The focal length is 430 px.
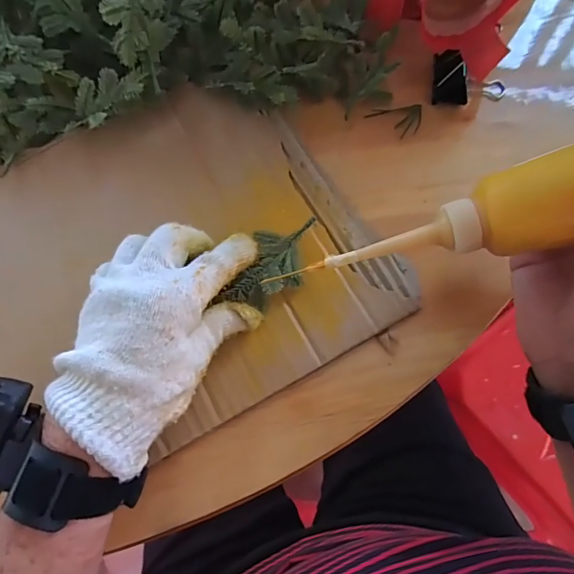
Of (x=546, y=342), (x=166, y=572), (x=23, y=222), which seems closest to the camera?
(x=546, y=342)

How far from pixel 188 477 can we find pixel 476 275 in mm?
238

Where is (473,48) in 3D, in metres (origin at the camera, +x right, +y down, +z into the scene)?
(0.147, -0.187, 0.340)

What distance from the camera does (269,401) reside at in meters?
0.283

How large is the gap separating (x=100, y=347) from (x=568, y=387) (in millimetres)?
262

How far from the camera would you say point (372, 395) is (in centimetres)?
28.5

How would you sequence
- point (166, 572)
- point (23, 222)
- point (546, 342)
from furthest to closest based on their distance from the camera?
point (166, 572) > point (23, 222) > point (546, 342)

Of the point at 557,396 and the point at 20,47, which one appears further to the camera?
the point at 20,47

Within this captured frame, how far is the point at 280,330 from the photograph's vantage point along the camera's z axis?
0.293 m

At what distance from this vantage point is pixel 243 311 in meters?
0.275

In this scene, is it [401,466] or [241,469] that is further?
[401,466]

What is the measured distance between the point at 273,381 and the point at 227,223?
121 mm

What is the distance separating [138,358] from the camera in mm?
220

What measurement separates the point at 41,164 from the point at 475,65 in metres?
0.348

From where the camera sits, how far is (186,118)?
344 mm

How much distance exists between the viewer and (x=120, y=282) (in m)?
0.241

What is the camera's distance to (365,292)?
0.989ft

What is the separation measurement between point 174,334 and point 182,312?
0.012 meters

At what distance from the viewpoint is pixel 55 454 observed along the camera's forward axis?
21.4 centimetres

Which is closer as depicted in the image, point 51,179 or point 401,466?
point 51,179

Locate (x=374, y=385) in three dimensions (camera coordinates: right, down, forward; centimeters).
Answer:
(5.8, 6.6, 28.7)

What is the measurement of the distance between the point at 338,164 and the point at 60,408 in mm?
254

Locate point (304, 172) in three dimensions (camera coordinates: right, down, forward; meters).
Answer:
(0.013, -0.087, 0.331)
